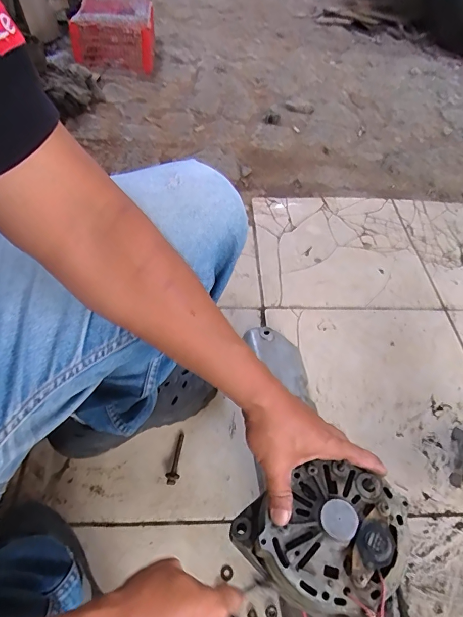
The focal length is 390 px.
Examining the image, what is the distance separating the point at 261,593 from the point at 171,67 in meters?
1.673

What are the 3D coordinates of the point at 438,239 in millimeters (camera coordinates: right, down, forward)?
(545, -182, 1026)

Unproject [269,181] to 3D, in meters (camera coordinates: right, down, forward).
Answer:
(0.115, -0.383, 1.170)

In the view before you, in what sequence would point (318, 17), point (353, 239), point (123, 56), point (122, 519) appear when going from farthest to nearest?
point (318, 17) → point (123, 56) → point (353, 239) → point (122, 519)

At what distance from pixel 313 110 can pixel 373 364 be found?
1.037m

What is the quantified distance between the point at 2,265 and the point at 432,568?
2.213 feet

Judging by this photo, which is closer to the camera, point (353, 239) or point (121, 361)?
point (121, 361)

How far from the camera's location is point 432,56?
1.740 m

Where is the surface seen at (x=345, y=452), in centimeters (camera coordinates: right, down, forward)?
(11.2, 14.2, 38.3)

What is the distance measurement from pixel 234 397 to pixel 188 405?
12.49 inches

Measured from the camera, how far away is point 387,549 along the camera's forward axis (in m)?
0.350

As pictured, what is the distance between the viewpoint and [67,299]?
34.3 cm

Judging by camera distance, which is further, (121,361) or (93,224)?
(121,361)

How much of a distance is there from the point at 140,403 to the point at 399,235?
804 mm

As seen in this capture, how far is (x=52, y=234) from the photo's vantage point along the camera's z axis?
0.890ft

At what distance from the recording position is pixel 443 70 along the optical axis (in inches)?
65.94

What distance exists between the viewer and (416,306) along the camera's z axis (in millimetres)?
876

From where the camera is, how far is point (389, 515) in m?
0.378

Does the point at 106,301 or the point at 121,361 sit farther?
the point at 121,361

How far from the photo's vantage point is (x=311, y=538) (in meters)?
0.364

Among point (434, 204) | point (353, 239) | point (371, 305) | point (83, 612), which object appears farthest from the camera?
point (434, 204)

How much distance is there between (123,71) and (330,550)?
5.438ft

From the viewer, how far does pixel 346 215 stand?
1058 millimetres
